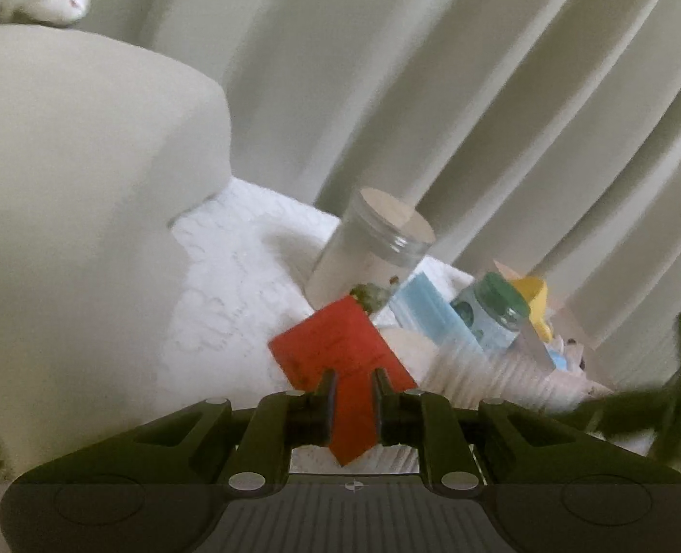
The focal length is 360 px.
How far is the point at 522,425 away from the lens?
0.073 metres

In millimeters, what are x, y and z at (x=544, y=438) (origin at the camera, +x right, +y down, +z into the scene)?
(46, 37, 66)

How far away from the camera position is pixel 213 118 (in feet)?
0.864

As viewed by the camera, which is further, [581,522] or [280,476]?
[280,476]

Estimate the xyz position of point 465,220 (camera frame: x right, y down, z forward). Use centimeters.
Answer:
(18.9, -8.7, 52.2)

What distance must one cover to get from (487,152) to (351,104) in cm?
21.0

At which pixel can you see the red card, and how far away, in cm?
(347,356), 22.1 cm

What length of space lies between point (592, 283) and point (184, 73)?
2.558ft

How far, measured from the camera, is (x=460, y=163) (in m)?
0.487

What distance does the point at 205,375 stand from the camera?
0.663 feet

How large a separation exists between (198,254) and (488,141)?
0.412 metres

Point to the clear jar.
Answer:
(369, 253)

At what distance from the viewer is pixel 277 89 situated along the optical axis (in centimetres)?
37.8

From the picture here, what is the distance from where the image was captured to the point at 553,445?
2.52 inches

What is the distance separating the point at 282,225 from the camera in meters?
0.390

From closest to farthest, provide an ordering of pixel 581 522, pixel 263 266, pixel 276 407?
pixel 581 522, pixel 276 407, pixel 263 266

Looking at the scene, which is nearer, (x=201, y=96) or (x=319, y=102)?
(x=201, y=96)

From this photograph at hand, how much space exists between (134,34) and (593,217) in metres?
0.764

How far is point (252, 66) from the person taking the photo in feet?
1.151
